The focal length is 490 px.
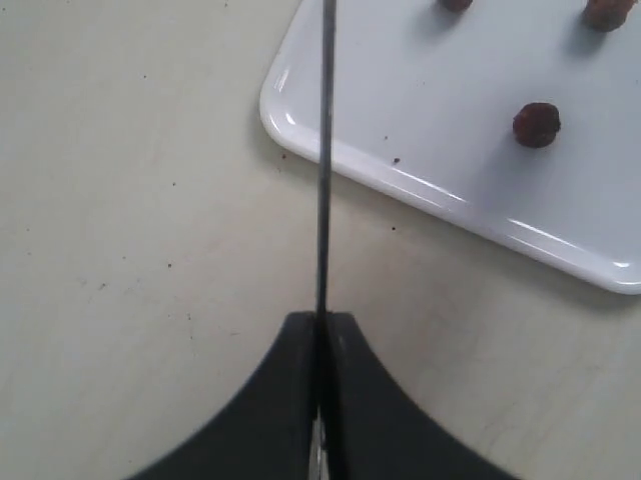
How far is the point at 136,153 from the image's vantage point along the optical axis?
12.63 inches

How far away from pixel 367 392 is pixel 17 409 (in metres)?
0.323

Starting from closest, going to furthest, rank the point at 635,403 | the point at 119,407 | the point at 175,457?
the point at 175,457
the point at 635,403
the point at 119,407

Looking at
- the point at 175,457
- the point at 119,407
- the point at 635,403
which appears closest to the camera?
the point at 175,457

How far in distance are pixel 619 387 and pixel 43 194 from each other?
14.51 inches

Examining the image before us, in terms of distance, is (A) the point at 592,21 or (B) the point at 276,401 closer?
(B) the point at 276,401

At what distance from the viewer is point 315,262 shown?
11.93 inches

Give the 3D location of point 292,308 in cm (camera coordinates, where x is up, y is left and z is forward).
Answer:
(-5.6, 1.5, 30.2)

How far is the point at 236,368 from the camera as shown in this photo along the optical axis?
0.303m

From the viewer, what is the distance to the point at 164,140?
32.0cm

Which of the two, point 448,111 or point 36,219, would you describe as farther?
point 36,219

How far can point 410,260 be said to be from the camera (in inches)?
11.70

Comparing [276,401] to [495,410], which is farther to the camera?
[495,410]

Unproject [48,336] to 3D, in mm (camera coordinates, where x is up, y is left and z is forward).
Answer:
(-76, 172, 318)

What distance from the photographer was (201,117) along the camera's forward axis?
12.54 inches

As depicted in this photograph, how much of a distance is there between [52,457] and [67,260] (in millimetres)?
123

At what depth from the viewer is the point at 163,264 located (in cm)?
31.3

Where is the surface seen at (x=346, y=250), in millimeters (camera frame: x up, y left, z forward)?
(-20, -17, 302)

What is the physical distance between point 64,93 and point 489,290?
29.9cm

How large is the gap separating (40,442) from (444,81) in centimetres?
33.8

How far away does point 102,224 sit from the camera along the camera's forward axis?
1.047 feet

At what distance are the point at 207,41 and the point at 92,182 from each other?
118mm

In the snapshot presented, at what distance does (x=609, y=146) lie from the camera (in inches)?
11.43
